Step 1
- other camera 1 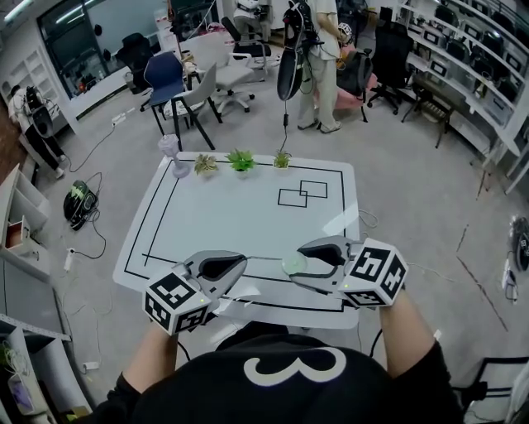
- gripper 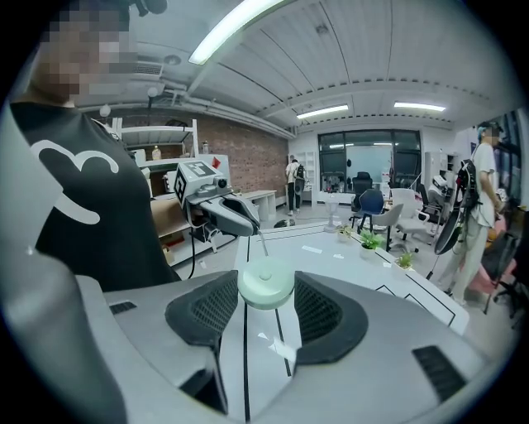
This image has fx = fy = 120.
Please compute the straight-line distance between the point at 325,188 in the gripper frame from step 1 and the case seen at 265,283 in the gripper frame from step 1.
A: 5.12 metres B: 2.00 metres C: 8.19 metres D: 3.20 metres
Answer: A
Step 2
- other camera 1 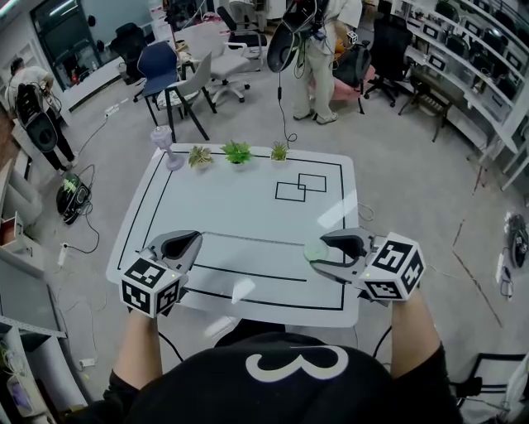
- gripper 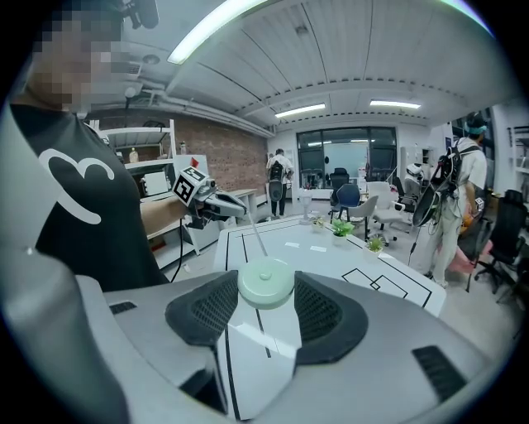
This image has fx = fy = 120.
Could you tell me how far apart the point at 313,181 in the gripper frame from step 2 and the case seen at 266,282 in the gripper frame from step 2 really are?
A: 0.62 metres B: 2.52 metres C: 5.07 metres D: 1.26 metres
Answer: C
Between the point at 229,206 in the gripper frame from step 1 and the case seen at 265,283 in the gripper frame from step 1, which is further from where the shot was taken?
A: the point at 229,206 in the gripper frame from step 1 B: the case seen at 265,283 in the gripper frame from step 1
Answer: A
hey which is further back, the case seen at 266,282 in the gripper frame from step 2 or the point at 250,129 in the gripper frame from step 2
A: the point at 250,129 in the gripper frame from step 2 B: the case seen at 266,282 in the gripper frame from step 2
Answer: A
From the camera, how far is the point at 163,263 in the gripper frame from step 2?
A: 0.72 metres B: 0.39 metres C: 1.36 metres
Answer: C
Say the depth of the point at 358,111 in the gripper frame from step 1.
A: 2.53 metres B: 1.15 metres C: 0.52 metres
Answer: A
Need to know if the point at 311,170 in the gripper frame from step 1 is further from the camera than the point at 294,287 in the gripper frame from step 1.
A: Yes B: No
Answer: A
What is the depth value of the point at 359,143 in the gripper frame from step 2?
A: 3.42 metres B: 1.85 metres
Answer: A
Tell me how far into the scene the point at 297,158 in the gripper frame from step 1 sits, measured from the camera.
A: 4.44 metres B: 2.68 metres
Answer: A
